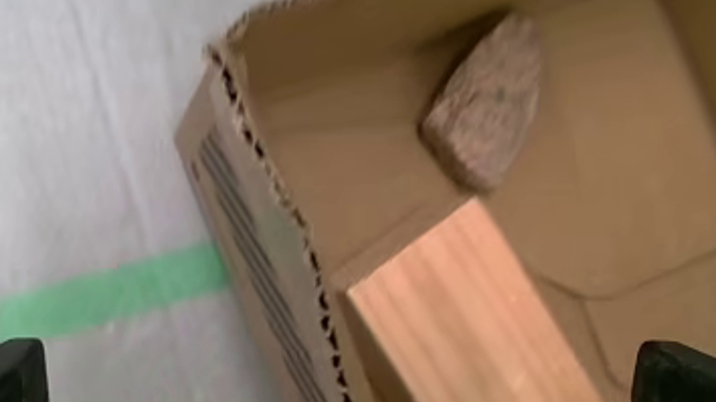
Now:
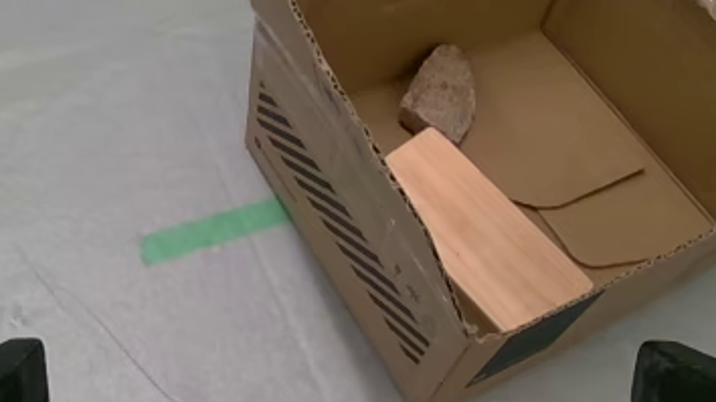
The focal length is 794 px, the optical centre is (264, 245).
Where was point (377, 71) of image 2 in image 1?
[406, 36]
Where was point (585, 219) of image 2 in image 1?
[639, 314]
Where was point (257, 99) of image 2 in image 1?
[204, 137]
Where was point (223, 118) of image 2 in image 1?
[144, 85]
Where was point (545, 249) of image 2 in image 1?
out of view
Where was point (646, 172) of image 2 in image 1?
out of view
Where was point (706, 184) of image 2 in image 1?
out of view
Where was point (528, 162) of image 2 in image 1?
[586, 217]
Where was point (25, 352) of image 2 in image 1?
on the gripper
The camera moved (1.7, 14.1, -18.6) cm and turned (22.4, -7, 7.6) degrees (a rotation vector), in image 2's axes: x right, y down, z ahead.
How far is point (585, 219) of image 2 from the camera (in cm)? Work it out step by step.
In image 1: (639, 314)
Lens distortion: small
Corrected for the turn = (639, 314) rotated by (-22.4, 7, -7.6) degrees = (848, 603)
Shift in y = 603 − 219 = 384 px
Pixels from centre = 603 − 245 = 358 px
Depth = (focal length × move down − pixels from centre × move ahead) / shift = (794 × 14.1 − 358 × (-18.6)) / 384 = (11195.4 − (-6658.8)) / 384 = 17854.2 / 384 = 46.5 cm
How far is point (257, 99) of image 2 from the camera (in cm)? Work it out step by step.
In image 1: (204, 137)
Lens distortion: small
Corrected for the turn = (204, 137) rotated by (-22.4, 7, -7.6) degrees = (309, 455)
Shift in y = 455 − 99 = 356 px
Pixels from centre = 455 − 245 = 210 px
Depth = (focal length × move down − pixels from centre × move ahead) / shift = (794 × 14.1 − 210 × (-18.6)) / 356 = (11195.4 − (-3906)) / 356 = 15101.4 / 356 = 42.4 cm
